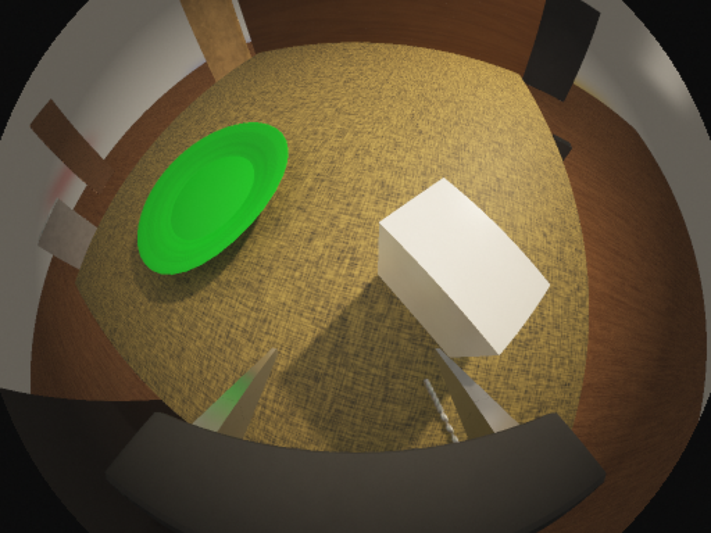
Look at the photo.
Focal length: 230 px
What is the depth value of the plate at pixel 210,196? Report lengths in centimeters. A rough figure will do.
About 22 cm from the camera.
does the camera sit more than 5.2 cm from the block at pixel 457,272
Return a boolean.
True
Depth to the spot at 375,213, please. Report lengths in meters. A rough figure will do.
0.20 m, roughly.
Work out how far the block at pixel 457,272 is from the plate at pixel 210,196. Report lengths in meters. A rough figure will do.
That's roughly 0.26 m.
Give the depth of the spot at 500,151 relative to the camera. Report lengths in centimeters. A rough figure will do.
Its depth is about 22 cm.
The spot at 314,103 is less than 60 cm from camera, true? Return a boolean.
True
